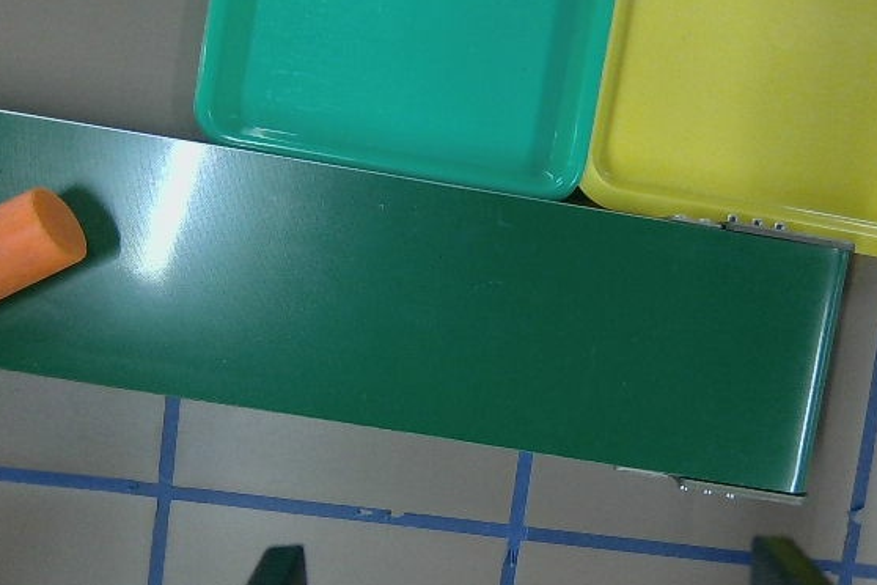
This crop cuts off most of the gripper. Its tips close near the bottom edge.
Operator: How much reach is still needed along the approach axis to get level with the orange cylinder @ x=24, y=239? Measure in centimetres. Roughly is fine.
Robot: 25cm.
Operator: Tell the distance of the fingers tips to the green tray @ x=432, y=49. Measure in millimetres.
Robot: 393mm.
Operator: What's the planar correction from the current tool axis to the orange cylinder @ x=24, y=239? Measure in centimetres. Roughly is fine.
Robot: 26cm left and 6cm up.
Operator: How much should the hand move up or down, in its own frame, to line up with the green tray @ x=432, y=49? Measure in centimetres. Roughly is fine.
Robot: 18cm up.
